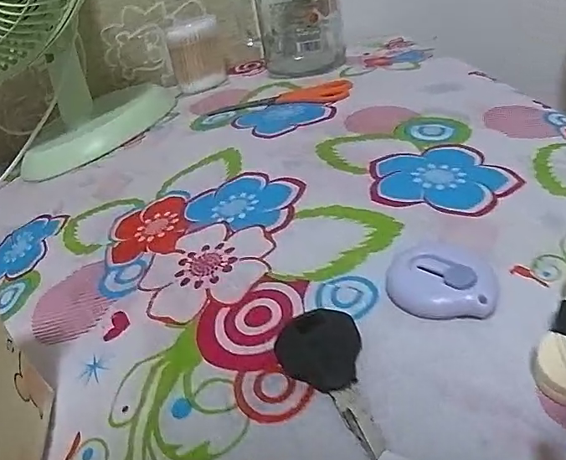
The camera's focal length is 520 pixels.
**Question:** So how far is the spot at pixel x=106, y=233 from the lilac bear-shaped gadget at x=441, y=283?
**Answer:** 21.6 cm

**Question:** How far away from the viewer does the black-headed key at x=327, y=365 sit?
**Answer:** 17.3 cm

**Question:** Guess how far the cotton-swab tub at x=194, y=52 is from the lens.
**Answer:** 52.2 cm

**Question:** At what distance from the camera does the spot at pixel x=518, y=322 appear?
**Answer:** 17.1 cm

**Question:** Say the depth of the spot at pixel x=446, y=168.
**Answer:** 27.8 cm

